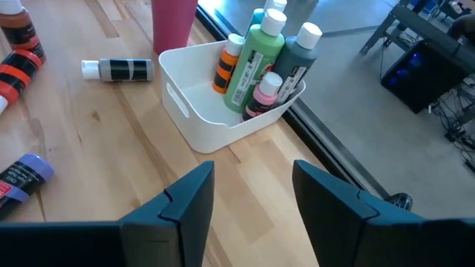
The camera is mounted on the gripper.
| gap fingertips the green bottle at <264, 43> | 237 millimeters. |
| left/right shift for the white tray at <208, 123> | 42 millimeters left. |
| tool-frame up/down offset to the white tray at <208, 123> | 33 millimeters down. |
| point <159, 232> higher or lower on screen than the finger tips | Lower. |
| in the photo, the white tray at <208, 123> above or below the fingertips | Above. |
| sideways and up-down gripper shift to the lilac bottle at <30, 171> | 215 millimeters left / 65 millimeters down. |
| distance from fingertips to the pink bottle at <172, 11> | 348 millimeters. |
